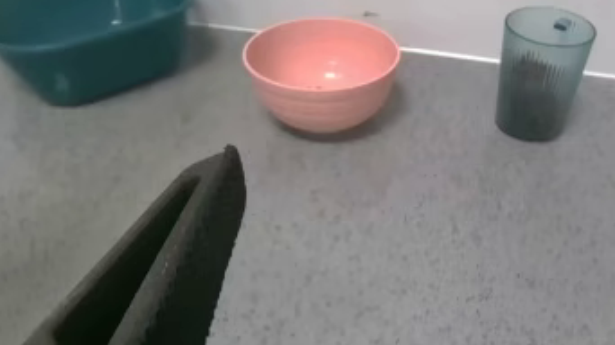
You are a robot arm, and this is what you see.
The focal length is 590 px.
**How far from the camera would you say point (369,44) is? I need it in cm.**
about 60.8 centimeters

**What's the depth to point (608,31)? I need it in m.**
about 0.628 meters

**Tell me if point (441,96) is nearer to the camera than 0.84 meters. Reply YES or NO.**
YES

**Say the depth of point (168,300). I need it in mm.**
about 89 millimeters

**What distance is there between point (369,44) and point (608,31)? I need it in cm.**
about 28.0 centimeters

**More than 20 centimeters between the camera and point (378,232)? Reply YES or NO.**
YES

